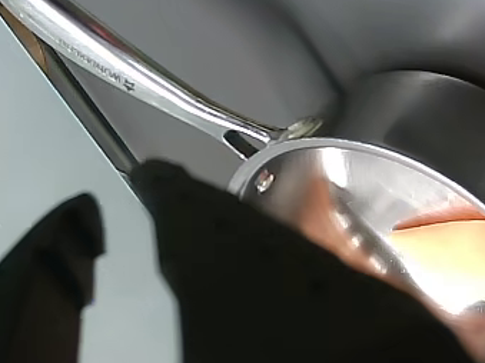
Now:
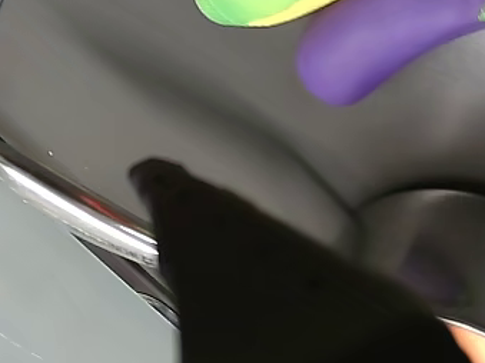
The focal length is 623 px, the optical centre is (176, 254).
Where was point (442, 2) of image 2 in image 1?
out of view
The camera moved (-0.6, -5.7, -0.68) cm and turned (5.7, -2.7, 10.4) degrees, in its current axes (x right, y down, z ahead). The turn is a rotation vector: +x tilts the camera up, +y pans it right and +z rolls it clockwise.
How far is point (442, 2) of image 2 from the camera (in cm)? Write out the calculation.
Match in image 1: out of view, so can't triangulate
Depth ≈ 20.9 cm
